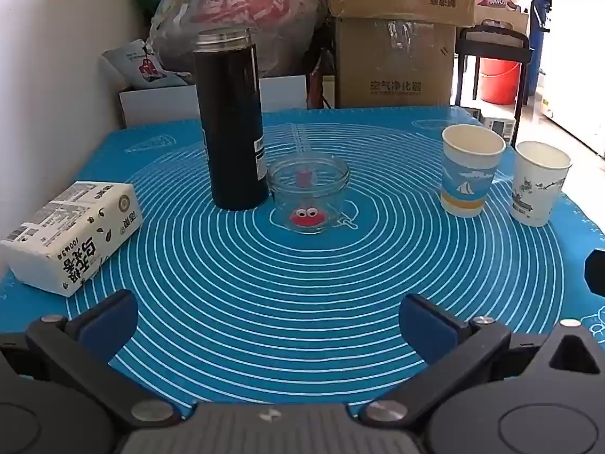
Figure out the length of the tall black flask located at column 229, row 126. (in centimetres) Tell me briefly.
I'd say 19.8 centimeters.
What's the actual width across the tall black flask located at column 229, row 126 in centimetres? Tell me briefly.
Best guess: 6.4 centimeters.
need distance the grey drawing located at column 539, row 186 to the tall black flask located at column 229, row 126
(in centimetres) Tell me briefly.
I'd say 32.8 centimeters.
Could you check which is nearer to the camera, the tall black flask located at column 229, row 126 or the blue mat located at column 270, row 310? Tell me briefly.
the blue mat
